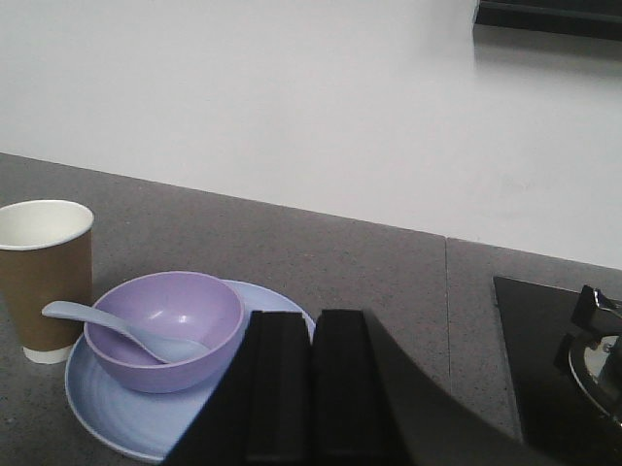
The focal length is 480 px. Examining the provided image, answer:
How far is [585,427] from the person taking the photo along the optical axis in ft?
1.41

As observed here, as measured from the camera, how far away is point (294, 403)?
8.2 cm

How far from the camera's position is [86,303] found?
17.68 inches

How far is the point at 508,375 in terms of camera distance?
1.601 feet

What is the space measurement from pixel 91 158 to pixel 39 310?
50.9 centimetres

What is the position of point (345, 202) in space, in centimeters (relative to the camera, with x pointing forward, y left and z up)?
(77.5, -5.4, 2.6)

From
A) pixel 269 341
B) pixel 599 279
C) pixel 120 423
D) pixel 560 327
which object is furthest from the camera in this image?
pixel 599 279

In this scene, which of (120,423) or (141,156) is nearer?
(120,423)

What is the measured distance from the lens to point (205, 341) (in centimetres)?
46.9

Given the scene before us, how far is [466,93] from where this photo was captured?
66.5cm

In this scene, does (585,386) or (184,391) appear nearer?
(184,391)

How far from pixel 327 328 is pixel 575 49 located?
64.9 cm

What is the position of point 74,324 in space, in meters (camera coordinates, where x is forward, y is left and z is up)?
(0.442, 0.216, -0.097)

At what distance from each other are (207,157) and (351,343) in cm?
73.9

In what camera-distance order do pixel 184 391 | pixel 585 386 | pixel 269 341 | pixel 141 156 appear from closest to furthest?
pixel 269 341 < pixel 184 391 < pixel 585 386 < pixel 141 156

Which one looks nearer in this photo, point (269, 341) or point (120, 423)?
point (269, 341)

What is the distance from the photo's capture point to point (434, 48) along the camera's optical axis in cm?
65.2

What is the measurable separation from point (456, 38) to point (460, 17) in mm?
25

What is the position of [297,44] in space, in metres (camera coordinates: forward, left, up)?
(0.694, 0.020, 0.250)

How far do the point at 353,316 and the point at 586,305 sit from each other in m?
0.51

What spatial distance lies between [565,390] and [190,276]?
1.251 feet

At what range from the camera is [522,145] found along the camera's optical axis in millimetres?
674

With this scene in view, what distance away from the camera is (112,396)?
40.8 centimetres
